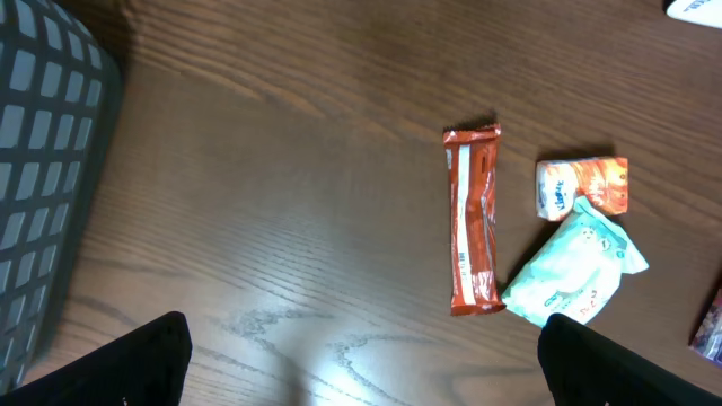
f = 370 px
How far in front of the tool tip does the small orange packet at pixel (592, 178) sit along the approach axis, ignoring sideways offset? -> Looks like 0.233m.
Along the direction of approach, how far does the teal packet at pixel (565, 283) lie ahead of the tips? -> Close to 0.192m.
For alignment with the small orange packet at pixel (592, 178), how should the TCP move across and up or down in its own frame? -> The alignment correction needed for the small orange packet at pixel (592, 178) in the gripper's own frame is 0.206m right and 0.051m down.
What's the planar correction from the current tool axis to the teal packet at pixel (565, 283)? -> The in-plane displacement from the gripper axis to the teal packet at pixel (565, 283) amounts to 0.182m right and 0.136m down.
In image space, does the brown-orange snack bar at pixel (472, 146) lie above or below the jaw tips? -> The brown-orange snack bar at pixel (472, 146) appears above the jaw tips in the picture.
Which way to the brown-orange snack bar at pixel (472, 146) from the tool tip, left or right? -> Pretty sure it's right.
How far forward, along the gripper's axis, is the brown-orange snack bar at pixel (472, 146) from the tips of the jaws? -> Close to 0.255m.
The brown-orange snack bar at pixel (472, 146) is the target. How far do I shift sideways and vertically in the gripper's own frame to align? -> It's 0.100m right and 0.028m down in the gripper's frame.
